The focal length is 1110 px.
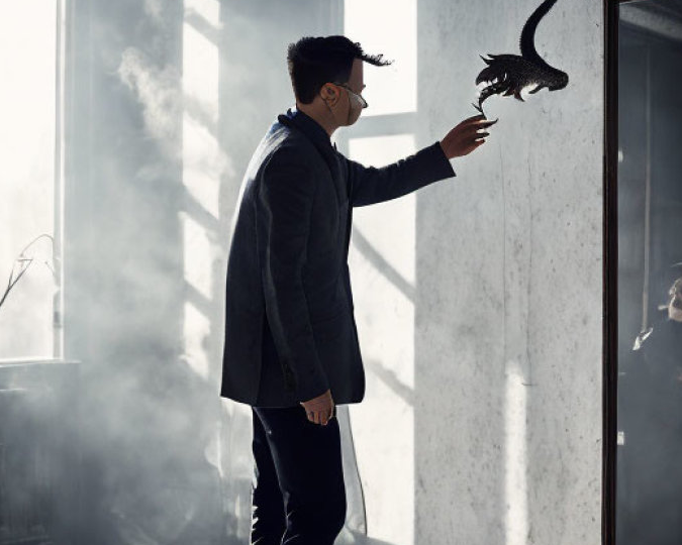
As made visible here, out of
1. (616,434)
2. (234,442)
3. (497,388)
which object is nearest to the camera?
(616,434)

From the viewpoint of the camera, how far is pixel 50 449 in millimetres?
4328

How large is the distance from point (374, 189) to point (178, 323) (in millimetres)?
1832

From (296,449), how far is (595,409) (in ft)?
4.18

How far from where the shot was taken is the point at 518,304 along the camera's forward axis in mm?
3612

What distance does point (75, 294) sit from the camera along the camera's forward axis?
445cm

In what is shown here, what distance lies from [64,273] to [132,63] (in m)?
0.89

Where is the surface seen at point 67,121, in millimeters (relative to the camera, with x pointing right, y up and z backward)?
(-1098, 606, -4464)

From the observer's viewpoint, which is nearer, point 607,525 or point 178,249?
point 607,525

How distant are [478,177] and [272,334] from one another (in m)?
1.43

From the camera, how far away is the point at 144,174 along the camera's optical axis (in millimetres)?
4491

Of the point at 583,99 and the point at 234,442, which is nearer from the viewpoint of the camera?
the point at 583,99

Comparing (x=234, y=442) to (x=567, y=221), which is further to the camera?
(x=234, y=442)

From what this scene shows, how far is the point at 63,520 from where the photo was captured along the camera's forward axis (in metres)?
4.39

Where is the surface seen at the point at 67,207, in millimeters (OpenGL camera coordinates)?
(-1089, 260, -4433)

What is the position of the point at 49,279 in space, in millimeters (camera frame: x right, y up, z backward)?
(-1161, -26, -4434)

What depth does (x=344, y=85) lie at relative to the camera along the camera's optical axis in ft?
8.69

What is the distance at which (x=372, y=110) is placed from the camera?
4.09 m

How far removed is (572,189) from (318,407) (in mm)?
1401

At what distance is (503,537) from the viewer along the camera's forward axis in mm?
3638

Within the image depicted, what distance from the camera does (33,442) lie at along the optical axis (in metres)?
4.29

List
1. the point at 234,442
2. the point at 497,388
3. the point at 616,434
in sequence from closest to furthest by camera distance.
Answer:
the point at 616,434 → the point at 497,388 → the point at 234,442

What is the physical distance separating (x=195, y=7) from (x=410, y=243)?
1349 millimetres
